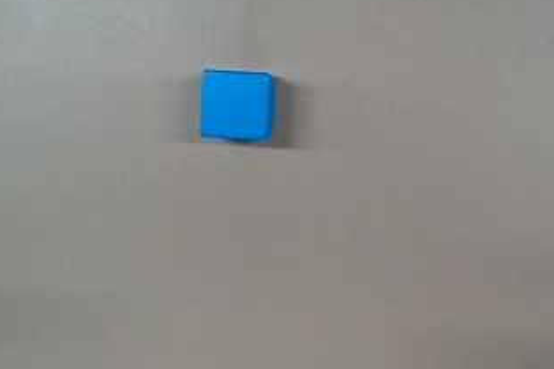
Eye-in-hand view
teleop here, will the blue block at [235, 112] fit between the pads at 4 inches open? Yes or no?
Yes
